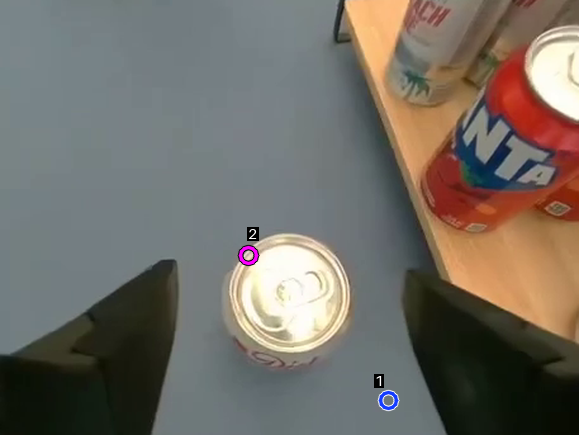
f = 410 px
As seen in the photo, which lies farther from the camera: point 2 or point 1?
point 1
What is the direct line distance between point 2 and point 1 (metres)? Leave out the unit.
0.152
